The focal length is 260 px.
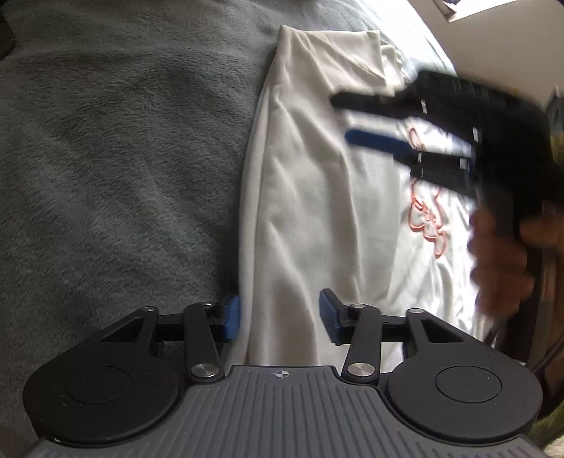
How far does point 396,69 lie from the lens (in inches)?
13.70

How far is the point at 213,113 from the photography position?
0.502 feet

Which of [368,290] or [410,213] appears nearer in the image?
[368,290]

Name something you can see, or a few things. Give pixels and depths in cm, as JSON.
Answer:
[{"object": "white sweatshirt", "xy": [317, 211], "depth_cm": 18.6}, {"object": "grey blanket", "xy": [123, 159], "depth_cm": 11.8}]

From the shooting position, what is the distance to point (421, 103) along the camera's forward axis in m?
0.108

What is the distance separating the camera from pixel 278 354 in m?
0.146

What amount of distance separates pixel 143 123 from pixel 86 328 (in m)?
0.113

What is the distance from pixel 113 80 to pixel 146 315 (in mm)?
131

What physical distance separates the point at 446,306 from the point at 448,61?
124.7 cm

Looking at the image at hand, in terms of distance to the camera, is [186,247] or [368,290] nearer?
[186,247]

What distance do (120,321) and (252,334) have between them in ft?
0.254

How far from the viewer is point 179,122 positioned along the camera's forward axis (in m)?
0.139

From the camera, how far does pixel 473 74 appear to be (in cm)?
134.3

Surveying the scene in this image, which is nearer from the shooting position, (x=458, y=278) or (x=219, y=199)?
(x=219, y=199)

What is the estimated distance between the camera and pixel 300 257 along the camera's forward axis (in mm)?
166

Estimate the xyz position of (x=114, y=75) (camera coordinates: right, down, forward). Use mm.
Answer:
(-100, -93, 111)

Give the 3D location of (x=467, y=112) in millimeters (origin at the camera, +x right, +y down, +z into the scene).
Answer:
(85, -57, 92)

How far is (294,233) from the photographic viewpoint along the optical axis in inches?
6.52
